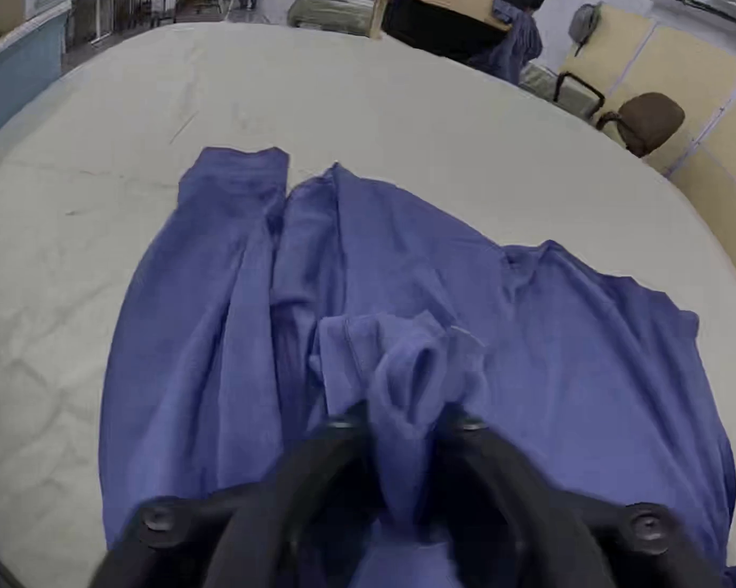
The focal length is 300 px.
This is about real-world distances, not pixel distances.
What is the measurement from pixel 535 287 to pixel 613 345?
0.289 feet

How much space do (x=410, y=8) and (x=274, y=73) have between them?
729 millimetres

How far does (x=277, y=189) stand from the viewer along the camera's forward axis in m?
0.208

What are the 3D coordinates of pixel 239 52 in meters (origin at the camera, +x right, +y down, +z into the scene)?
(-0.247, -0.413, 0.393)

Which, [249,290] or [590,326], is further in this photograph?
[590,326]

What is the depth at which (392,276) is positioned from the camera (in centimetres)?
17.8

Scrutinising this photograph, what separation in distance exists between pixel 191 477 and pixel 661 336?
0.380 m

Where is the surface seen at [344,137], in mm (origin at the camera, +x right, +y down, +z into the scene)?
(-28, -160, 285)

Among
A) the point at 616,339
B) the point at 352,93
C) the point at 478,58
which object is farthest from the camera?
the point at 478,58

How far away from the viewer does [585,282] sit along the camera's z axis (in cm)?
21.2

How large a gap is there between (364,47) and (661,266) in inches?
28.39

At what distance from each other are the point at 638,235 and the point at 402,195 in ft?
1.357

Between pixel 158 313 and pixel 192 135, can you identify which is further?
pixel 192 135

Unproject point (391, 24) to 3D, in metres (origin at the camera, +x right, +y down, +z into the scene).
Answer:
(0.043, -0.934, 0.772)

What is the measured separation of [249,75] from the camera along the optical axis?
0.339 meters

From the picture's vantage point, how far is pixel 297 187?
20.7 cm

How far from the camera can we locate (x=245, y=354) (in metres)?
0.139

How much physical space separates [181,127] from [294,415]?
30.4cm

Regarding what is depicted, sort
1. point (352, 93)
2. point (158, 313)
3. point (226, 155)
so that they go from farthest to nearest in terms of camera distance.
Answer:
point (352, 93) → point (226, 155) → point (158, 313)

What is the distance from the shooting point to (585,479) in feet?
0.443

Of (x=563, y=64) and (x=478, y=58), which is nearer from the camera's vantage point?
(x=478, y=58)

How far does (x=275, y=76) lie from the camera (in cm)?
34.6

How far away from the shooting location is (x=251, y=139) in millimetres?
257
